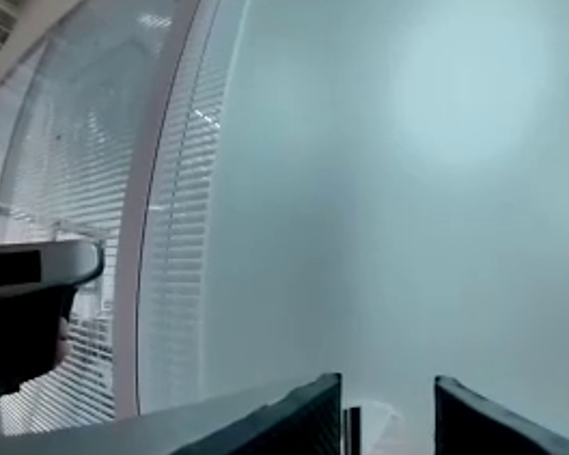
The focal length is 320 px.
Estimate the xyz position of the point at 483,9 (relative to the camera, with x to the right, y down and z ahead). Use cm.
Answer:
(32.1, -38.8, 42.3)

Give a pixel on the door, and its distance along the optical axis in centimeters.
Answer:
(565, 95), 33.4 centimeters

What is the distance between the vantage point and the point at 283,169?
1.762ft

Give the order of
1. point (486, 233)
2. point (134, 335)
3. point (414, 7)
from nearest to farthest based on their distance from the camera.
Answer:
point (486, 233) → point (414, 7) → point (134, 335)

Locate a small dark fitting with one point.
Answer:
(352, 449)

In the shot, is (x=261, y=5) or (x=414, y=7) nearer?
(x=414, y=7)

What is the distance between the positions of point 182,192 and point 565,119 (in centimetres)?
67.4

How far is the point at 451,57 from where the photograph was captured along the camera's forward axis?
1.447 feet

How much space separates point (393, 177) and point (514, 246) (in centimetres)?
20.2

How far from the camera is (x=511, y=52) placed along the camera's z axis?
38.9 centimetres

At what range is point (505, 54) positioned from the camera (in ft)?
1.294

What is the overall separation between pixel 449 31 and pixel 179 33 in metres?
0.658

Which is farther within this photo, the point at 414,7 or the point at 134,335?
the point at 134,335

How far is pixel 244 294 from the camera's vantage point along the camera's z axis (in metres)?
0.539

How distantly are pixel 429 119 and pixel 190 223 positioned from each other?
0.456m

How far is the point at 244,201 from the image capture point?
567 mm

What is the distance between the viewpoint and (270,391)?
49.0 centimetres

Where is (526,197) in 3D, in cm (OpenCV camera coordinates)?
(31.9, -4.0, 35.0)

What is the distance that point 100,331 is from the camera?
714mm
